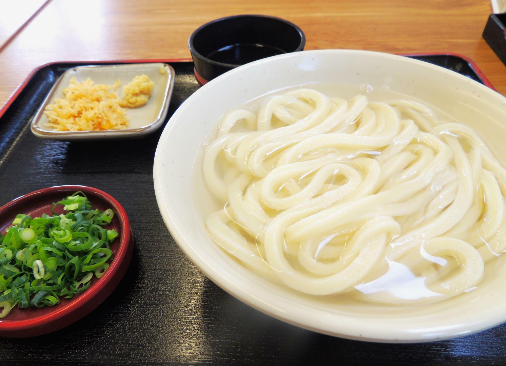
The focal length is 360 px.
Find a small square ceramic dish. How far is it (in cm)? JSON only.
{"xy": [110, 77], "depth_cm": 30.4}
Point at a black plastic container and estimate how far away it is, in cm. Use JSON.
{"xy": [240, 42], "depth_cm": 29.5}
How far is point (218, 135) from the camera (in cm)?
20.1
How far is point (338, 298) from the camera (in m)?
0.147
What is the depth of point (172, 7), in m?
0.404
